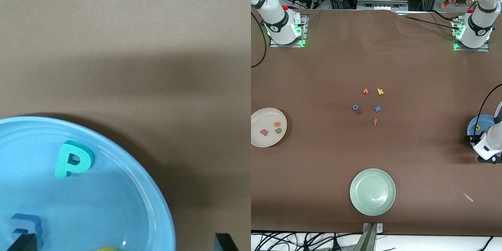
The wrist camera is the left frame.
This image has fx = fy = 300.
Point (101, 189) sits 238 millimeters from the camera.
Point (119, 46) has a depth from the camera of 210 millimeters.
Seen from the camera, point (91, 79) lies at a depth of 220 millimeters.
distance from point (101, 189) to point (91, 79) is roughly 86 millimeters
Measured point to point, point (149, 149) and point (119, 46) are 79 millimeters apart.
From where the picture was taken, point (36, 71) is about 224 millimeters away.
From the viewpoint of this photo, point (149, 149) is 229 millimeters away.
The estimated depth of point (211, 188) from the camera is 230 millimeters.
